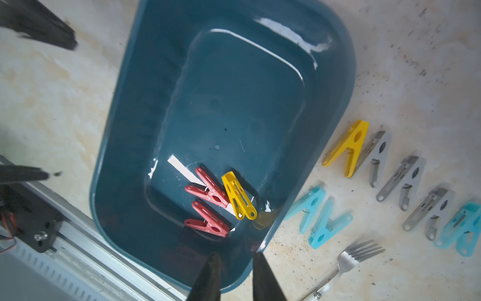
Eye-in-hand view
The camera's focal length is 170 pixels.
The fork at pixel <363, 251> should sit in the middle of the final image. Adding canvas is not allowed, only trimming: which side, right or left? left
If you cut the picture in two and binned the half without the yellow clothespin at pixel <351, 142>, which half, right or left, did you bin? left
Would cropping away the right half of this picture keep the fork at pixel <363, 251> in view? no
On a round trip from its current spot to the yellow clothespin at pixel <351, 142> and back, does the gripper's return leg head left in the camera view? yes
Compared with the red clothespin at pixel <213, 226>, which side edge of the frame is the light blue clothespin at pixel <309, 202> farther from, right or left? left
